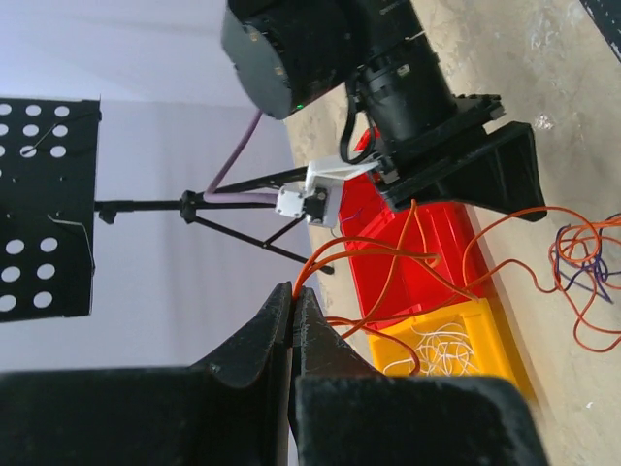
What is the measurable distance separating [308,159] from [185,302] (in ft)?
1.44

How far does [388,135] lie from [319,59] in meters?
0.08

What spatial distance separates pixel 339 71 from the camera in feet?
0.73

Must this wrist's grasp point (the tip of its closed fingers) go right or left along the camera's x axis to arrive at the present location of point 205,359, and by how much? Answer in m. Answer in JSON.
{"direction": "left", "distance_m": 0.017}

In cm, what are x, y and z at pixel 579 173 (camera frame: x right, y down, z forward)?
(22.3, -5.3, 31.7)

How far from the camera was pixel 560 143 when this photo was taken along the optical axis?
0.33 meters

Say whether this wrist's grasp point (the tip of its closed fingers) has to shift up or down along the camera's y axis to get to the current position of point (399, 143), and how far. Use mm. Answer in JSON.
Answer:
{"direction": "up", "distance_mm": 88}

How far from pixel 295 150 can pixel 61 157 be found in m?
0.54

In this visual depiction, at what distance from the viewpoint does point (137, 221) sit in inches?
34.96

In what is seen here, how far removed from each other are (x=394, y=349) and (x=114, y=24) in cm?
86.6

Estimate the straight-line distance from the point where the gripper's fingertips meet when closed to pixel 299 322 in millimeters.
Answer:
39

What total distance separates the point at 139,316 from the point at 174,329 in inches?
3.14

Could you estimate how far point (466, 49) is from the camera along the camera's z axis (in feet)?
1.40

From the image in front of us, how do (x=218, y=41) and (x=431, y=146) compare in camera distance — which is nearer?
(x=431, y=146)

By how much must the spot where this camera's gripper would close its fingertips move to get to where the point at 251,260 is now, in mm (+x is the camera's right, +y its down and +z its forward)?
(-150, 35, 775)

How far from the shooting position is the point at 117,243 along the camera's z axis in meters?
0.86

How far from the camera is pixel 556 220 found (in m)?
0.34

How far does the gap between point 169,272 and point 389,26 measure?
769mm

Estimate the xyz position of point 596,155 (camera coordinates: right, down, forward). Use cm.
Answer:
(22.7, -6.5, 30.4)

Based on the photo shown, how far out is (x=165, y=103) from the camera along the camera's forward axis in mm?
1040

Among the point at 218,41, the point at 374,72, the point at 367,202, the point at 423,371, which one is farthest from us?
the point at 218,41

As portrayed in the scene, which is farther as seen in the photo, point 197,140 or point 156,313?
point 197,140

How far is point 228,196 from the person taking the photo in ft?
2.22

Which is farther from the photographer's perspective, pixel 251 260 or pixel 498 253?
pixel 251 260

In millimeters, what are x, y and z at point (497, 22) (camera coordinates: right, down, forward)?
(186, -220, 386)

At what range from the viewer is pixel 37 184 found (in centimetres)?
59.5

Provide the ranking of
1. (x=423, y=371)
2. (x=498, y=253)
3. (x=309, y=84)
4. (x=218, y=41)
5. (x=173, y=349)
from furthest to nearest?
1. (x=218, y=41)
2. (x=173, y=349)
3. (x=423, y=371)
4. (x=498, y=253)
5. (x=309, y=84)
